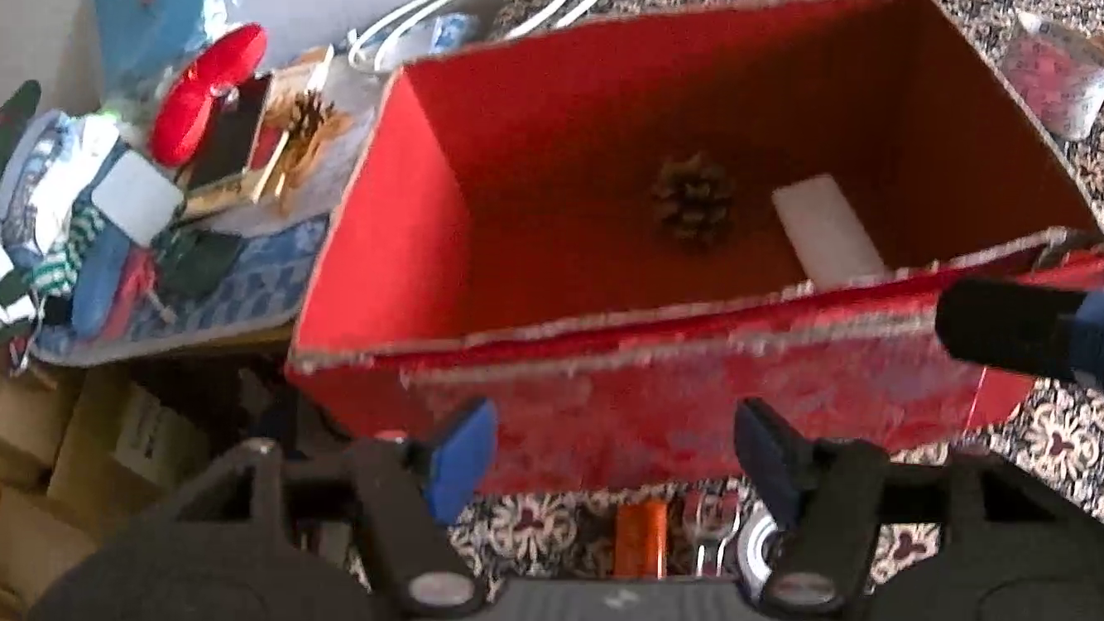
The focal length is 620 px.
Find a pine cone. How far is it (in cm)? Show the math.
Location: (693, 200)
Opposite edges: (692, 155), (692, 243)
Size in the image = 243 - 155 = 88 px
Actual size: about 5.0 cm
Depth = focal length * actual size / size in the image = 620 * 5.0 / 88 = 35.2 cm
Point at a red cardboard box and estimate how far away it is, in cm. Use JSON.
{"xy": [573, 173], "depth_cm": 37.7}
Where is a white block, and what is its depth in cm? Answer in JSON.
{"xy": [824, 225], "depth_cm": 33.3}
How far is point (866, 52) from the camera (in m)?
0.311
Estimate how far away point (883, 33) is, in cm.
30.0
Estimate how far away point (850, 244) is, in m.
0.320
